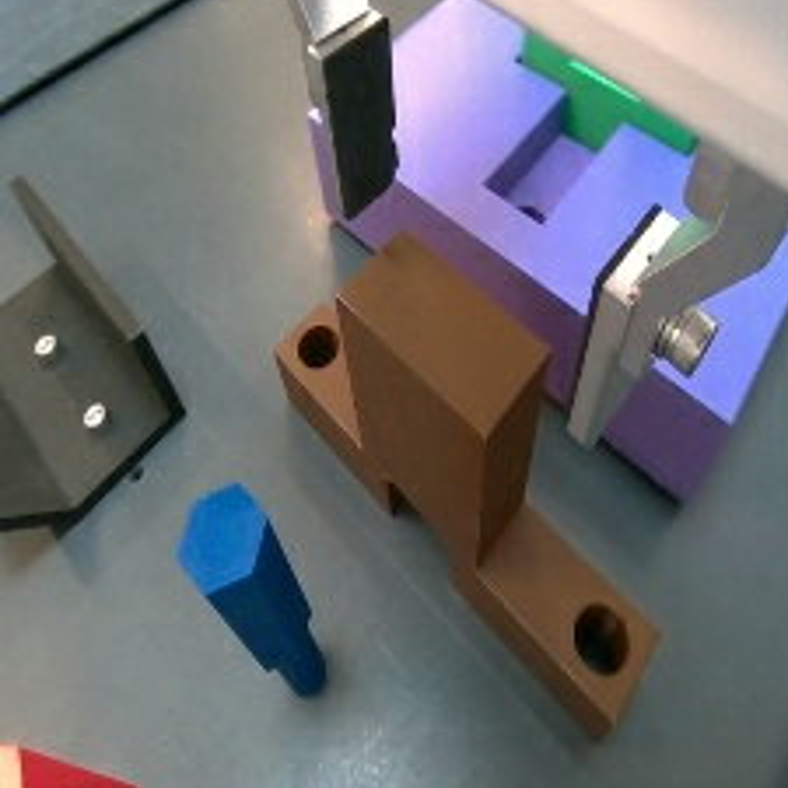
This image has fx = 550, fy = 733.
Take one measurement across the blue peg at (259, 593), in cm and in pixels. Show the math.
Physical size ≈ 2.3 cm
Edges: (221, 613), (294, 577)
Apparent size = √((294 − 221)² + (613 − 577)²) = 81 px
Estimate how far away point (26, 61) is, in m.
0.39
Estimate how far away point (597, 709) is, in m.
0.18
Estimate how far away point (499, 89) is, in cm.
29.0
